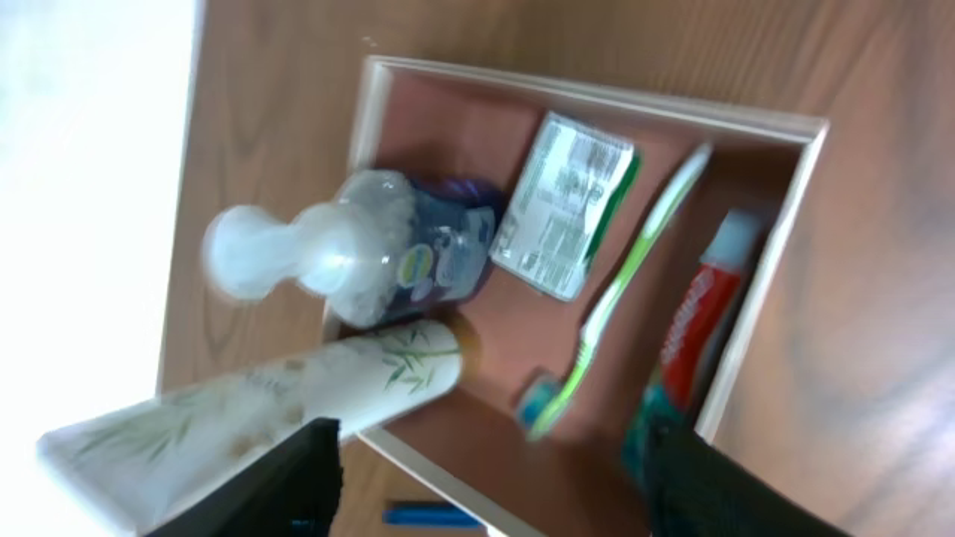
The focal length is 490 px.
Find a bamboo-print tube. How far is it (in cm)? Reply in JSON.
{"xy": [270, 416], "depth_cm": 19.1}
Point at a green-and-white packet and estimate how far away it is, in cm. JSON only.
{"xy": [564, 205], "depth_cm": 25.4}
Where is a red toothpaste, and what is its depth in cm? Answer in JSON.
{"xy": [703, 321], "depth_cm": 22.1}
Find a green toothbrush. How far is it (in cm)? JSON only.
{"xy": [617, 290], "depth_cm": 25.9}
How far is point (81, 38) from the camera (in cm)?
39.7
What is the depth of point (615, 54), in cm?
26.3
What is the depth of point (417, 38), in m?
0.332
